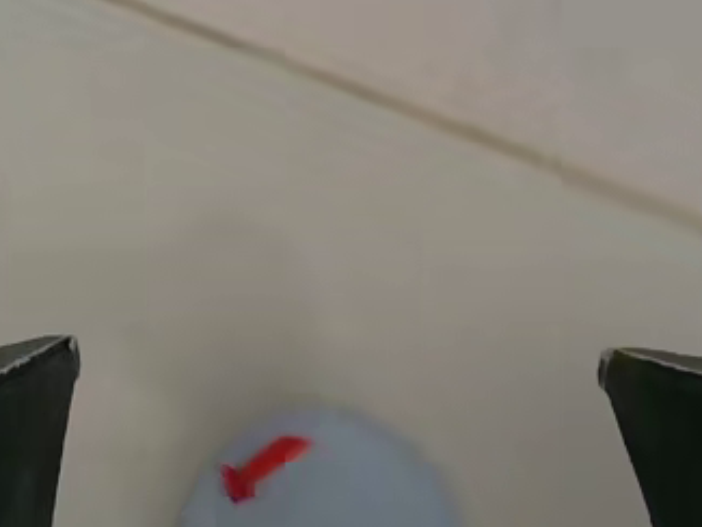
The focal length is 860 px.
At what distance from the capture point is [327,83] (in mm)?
194

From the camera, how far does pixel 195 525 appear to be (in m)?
0.13

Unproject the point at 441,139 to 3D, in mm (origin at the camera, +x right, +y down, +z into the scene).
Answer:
(20, -27, 192)

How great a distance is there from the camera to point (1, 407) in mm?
73

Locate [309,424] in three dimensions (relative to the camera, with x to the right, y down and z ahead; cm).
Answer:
(-0.7, 2.8, 14.7)

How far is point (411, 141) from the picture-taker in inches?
7.49

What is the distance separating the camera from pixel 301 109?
0.619ft

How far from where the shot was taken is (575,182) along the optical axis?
194 millimetres

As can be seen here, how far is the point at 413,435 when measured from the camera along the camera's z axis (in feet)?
0.49

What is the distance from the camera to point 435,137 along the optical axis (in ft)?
0.63

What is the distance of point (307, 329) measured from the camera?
0.16m
